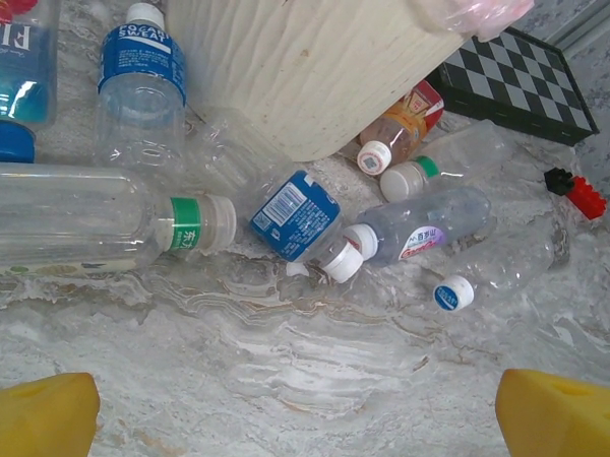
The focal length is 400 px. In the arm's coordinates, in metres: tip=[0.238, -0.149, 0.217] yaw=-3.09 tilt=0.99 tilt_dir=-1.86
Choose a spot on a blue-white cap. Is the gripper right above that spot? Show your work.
Blue-white cap: pixel (3, 141)
Going straight down, the gripper lands at: (154, 422)
Gap right in the picture ~ -0.119 m
Gap up in the picture ~ 0.153 m
Picture right, in the arm's axes = (cos(yaw), sin(yaw)) = (cos(-3.09), sin(-3.09)) = (-0.999, -0.052)
Picture up, in the arm's axes = (-sin(yaw), cos(yaw)) = (0.052, -0.999)
Move = gap right * picture right + gap up * picture up = -0.119 * (-0.999, -0.052) + 0.153 * (0.052, -0.999) = (0.127, -0.147) m
Goal = tip + move = (0.238, -0.149) + (0.127, -0.147) = (0.365, -0.296) m
Distance to move = sqrt(0.127**2 + (-0.147)**2) = 0.194 m
Lined up (within 0.02 m)? 0.194 >= 0.02, so no
